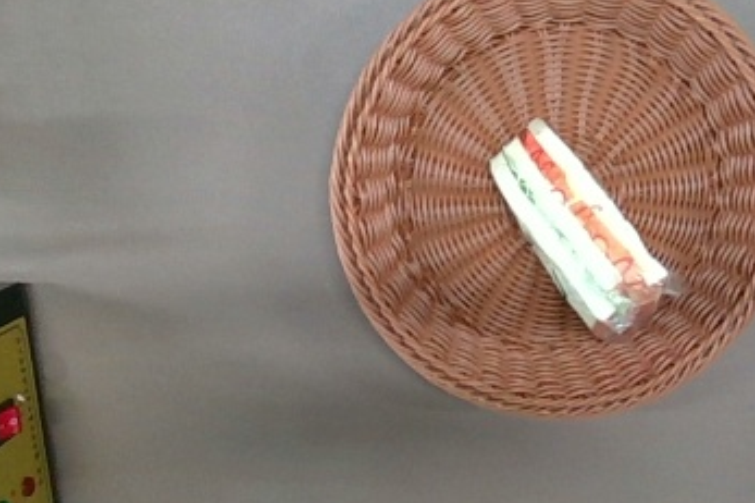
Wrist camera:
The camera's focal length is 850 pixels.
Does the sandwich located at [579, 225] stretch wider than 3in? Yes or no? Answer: no
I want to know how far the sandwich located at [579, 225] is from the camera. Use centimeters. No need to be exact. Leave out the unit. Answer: 50
